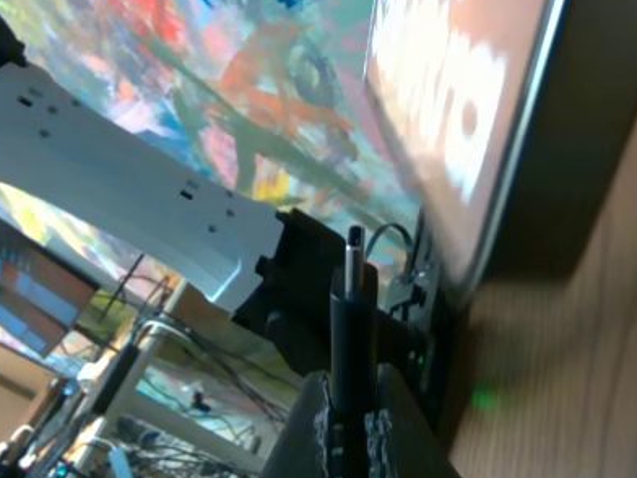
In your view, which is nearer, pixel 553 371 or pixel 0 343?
pixel 553 371

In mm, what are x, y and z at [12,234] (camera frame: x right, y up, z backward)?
(-789, 12, -1382)

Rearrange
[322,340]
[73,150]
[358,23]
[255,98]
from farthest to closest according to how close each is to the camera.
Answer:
[255,98]
[358,23]
[322,340]
[73,150]

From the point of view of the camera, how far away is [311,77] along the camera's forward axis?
94.4cm

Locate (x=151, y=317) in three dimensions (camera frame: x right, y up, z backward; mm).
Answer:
(-467, -220, -1512)

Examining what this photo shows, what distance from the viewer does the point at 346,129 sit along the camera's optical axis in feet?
3.309

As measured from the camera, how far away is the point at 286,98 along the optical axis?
100.1 cm

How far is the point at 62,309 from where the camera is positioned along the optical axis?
5.566ft

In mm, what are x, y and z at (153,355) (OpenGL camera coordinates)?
(-450, -317, -1473)

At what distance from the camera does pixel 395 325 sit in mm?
398

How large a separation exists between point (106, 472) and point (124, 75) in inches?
35.45

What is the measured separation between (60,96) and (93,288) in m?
1.242

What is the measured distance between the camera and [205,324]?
5.305 feet

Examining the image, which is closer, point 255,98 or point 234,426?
point 255,98

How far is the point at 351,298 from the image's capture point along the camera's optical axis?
8.4 centimetres

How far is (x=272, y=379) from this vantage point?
1644 mm

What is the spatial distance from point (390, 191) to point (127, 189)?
2.737 ft

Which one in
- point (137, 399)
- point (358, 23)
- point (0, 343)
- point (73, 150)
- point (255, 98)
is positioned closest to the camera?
point (73, 150)

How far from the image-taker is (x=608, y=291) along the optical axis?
0.321m

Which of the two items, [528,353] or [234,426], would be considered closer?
[528,353]

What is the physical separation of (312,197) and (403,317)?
0.781 metres

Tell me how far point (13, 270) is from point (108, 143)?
1.528 metres

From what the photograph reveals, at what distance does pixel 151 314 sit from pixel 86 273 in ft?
0.686
